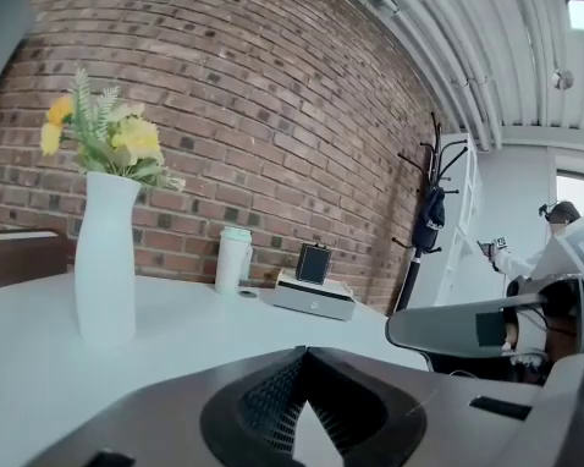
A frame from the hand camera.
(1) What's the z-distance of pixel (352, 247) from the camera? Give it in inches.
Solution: 35.2 inches
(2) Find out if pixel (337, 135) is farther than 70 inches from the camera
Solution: no
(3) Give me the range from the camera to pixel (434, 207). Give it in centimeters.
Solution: 73.0 centimeters
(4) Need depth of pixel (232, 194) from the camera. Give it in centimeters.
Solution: 59.2 centimeters
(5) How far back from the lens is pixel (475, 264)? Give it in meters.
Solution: 1.423 meters
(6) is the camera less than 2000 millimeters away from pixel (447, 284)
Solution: yes
